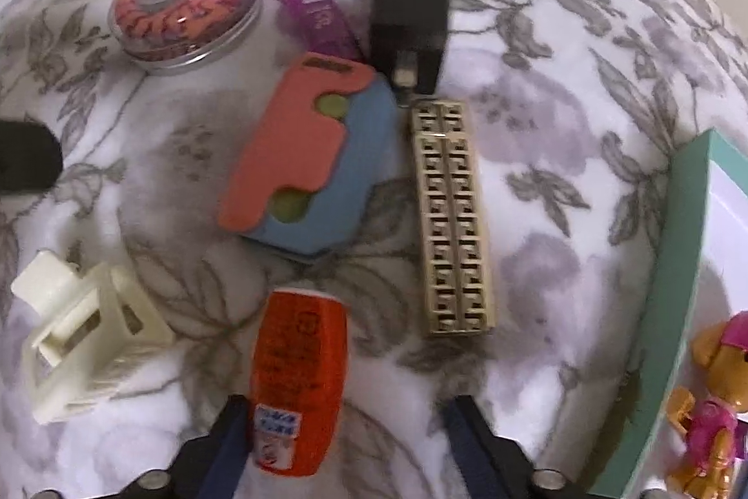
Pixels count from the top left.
If a crop box centered on the orange bottle near <297, 386> were slid until it was centered on the black adapter, would it slide right or left?
right
After a quarter turn counterclockwise, is the orange bottle near <297, 386> above or below the gold patterned bar?
below
When a scanner sweeps this picture from top to bottom, does it reach the black adapter earlier than the orange bottle near <297, 386>?
yes
